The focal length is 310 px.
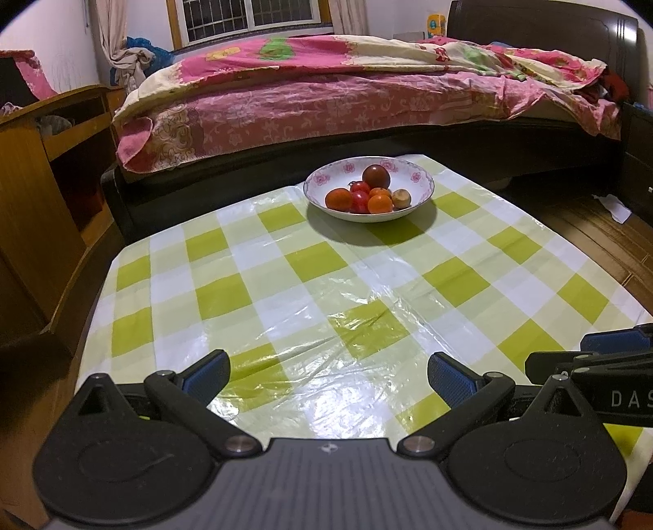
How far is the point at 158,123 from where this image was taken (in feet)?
1.242

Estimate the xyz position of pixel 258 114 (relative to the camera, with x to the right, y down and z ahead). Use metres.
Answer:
(-0.112, -0.267, 0.419)

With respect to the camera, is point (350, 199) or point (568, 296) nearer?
point (568, 296)

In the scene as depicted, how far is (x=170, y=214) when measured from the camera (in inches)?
17.22

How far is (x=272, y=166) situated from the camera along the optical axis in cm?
46.4

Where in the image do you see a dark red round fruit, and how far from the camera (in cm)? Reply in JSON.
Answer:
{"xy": [376, 175], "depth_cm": 41.3}

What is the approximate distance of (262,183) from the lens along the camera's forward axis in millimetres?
473

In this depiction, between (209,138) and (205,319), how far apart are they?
300 millimetres

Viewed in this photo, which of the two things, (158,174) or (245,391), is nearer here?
(245,391)

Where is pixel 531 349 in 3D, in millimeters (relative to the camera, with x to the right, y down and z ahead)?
(183, 60, 226)

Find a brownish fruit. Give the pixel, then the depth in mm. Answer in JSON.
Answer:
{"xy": [401, 198], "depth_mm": 380}

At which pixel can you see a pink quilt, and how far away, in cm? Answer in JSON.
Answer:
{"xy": [326, 93], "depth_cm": 44.1}

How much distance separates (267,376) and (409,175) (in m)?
0.359

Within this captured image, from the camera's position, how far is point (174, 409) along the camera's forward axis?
70mm

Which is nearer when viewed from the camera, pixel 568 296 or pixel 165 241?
pixel 568 296

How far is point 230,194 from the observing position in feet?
1.518

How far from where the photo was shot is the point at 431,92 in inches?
19.03

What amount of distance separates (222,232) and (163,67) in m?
2.590

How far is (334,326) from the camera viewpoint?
276 mm

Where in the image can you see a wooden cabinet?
[41, 183]

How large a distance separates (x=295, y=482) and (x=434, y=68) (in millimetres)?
702
